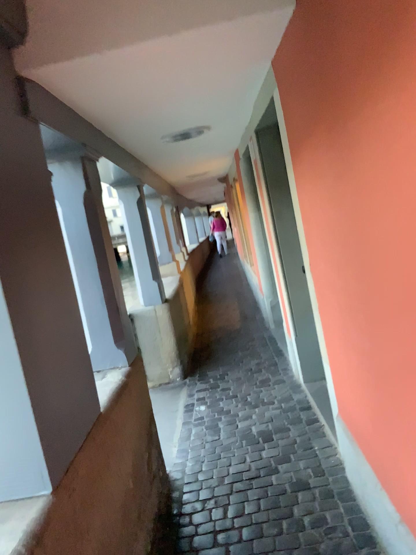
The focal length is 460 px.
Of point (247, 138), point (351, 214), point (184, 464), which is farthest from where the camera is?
point (247, 138)

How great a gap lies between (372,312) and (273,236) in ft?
7.38

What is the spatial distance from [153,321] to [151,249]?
663mm

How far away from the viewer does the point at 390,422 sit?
4.61ft

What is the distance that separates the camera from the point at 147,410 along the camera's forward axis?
8.67 ft

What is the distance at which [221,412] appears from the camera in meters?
3.46

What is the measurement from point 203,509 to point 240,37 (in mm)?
2133

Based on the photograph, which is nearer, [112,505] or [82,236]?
[112,505]

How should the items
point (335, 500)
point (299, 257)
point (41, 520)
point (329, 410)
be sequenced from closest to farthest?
point (41, 520), point (335, 500), point (329, 410), point (299, 257)

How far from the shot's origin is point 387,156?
3.30 ft

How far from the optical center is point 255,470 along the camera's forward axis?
8.36ft

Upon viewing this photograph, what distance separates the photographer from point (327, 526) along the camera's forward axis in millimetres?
2004

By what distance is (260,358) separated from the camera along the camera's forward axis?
436 cm

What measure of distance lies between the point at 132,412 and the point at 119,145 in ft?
5.98

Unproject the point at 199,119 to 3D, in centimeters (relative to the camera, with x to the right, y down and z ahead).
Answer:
(-5, -97, 295)

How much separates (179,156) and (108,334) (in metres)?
2.39

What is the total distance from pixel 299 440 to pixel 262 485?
48 centimetres

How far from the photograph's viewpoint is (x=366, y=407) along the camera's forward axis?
1662 millimetres

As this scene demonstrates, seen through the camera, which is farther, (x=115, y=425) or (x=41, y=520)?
(x=115, y=425)

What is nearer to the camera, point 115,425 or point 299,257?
point 115,425

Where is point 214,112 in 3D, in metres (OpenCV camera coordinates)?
(0.05, -0.98, 2.85)

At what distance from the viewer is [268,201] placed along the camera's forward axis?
356 centimetres

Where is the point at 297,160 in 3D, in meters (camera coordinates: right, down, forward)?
(0.38, -0.47, 1.95)
